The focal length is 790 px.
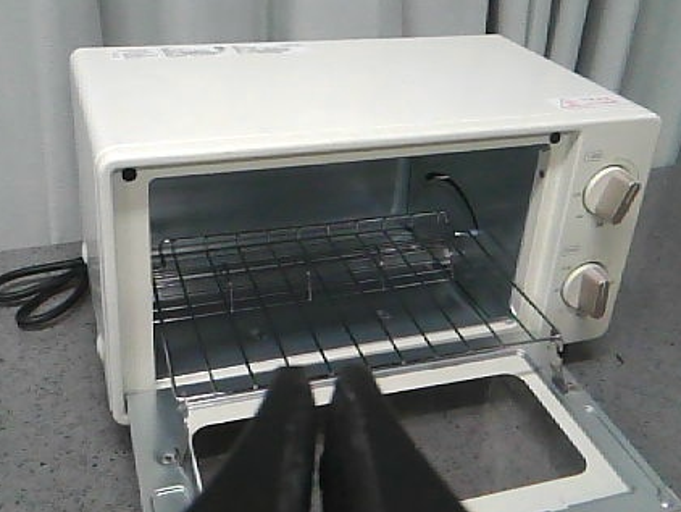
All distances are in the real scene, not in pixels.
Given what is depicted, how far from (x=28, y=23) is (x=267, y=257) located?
0.268 m

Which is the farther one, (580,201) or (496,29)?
(496,29)

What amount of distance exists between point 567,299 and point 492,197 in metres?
0.100

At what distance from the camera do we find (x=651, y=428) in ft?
1.870

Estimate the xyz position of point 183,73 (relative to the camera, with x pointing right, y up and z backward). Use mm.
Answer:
(-106, 123, -529)

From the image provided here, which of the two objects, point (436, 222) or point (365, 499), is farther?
point (436, 222)

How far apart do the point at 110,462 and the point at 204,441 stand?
0.209 feet

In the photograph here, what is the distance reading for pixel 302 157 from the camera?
1.460 ft

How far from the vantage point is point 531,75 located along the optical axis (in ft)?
1.910

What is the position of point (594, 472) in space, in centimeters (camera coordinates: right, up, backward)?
(14.9, -12.6, -48.3)

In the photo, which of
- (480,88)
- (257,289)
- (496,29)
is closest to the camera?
(480,88)

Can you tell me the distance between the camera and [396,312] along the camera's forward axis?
595 millimetres

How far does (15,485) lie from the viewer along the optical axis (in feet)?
1.584

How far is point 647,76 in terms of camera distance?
0.932 metres

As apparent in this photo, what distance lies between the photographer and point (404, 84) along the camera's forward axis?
542 mm

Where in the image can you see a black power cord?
(36,293)

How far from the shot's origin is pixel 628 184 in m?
0.503

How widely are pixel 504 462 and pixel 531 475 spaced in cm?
1.8
